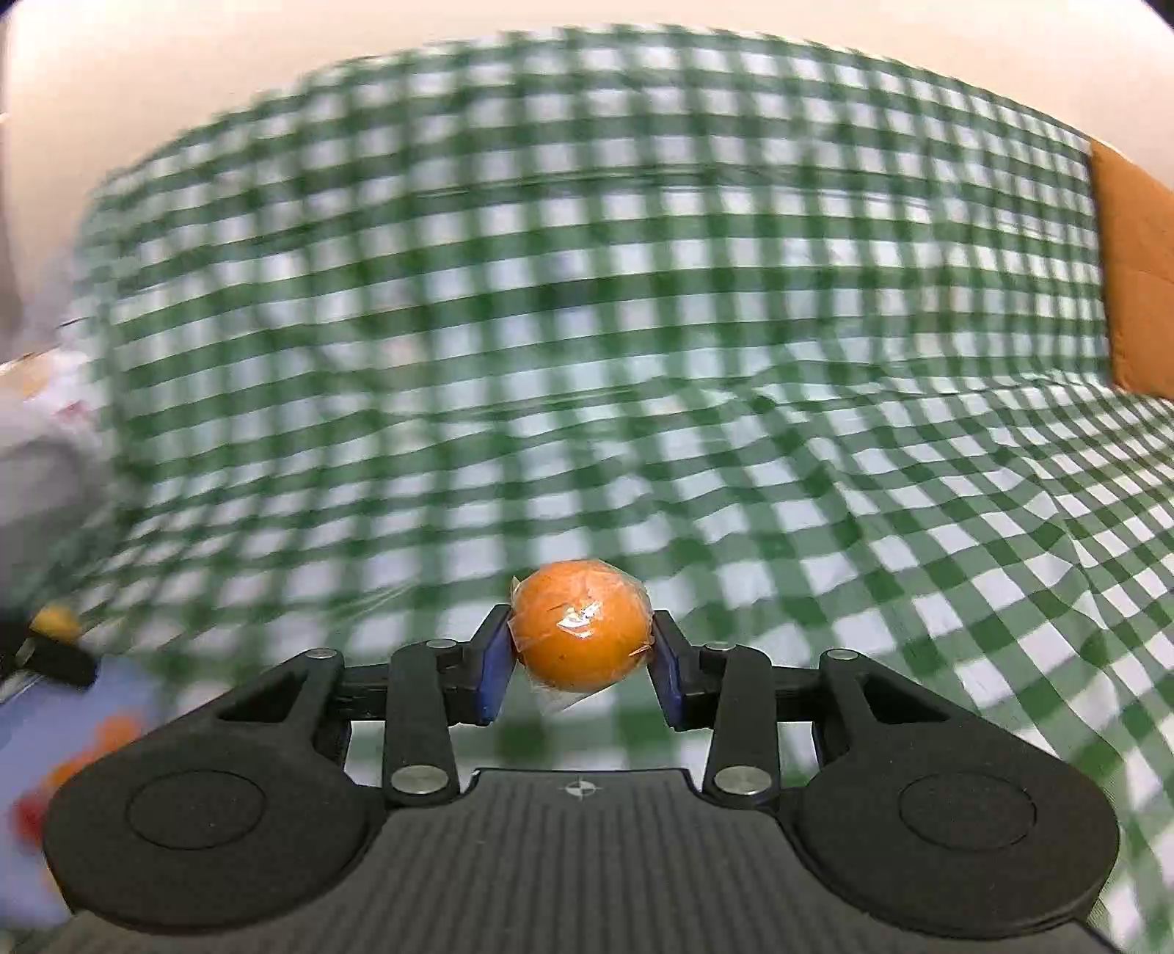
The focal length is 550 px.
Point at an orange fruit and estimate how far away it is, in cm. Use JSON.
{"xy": [580, 624], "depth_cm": 11.6}
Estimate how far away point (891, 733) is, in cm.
6.1
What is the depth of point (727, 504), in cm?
37.2
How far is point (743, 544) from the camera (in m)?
0.34
